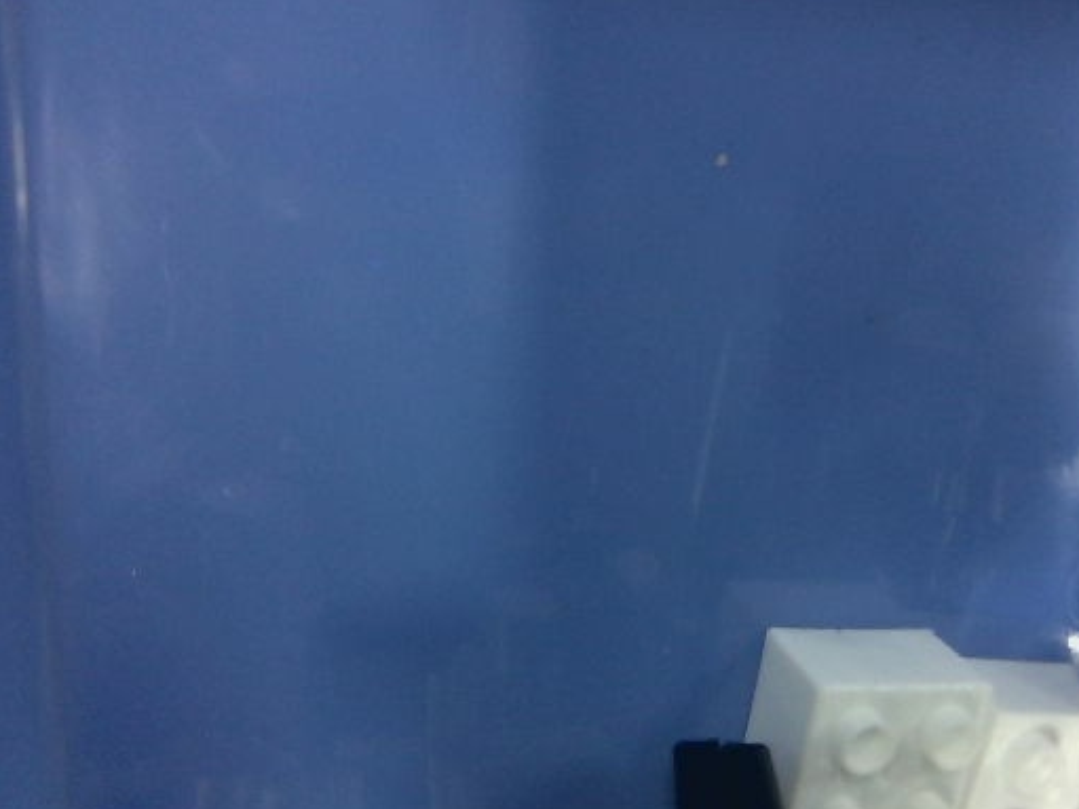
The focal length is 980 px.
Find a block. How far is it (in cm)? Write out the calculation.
Location: (871, 719)
Endpoints: (763, 743), (985, 743)
Apparent size = 985 − 763 = 222 px
Actual size ≈ 3.6 cm
Depth = focal length × actual size / apparent size = 980 × 3.6 / 222 = 15.9 cm
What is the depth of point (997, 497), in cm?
17.2
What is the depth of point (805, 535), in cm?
16.3
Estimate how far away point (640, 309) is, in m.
0.143
